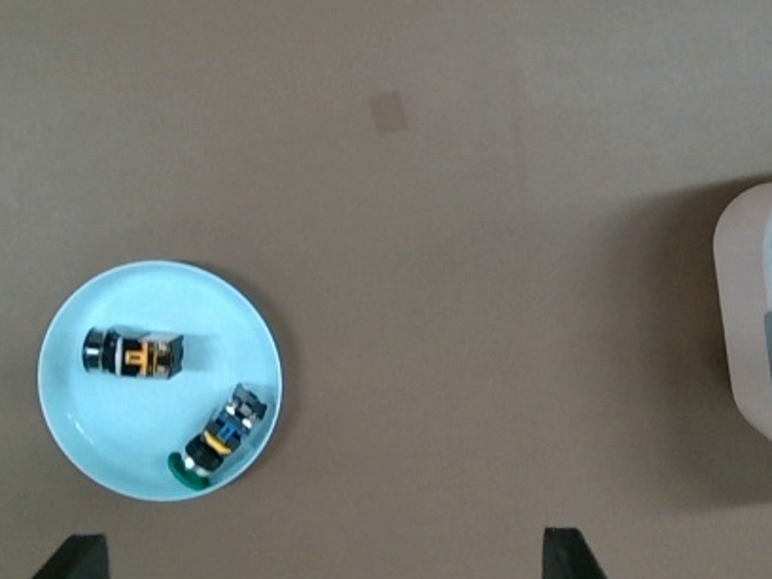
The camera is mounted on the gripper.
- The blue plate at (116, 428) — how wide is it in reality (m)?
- I'd say 0.187m.
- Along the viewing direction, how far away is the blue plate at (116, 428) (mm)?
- 574mm, roughly.
